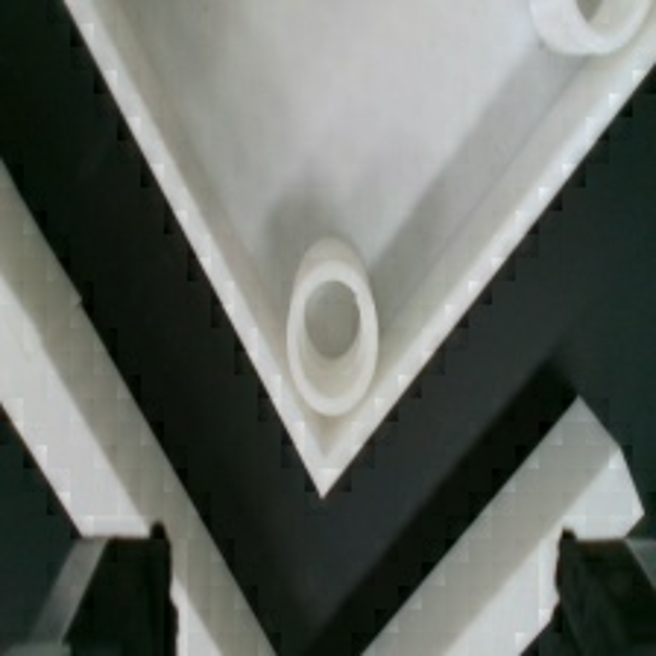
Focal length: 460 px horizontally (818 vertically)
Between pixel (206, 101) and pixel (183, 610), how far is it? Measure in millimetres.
109mm
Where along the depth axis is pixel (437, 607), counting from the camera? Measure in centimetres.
20.0cm
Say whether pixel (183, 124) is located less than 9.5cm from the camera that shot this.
no
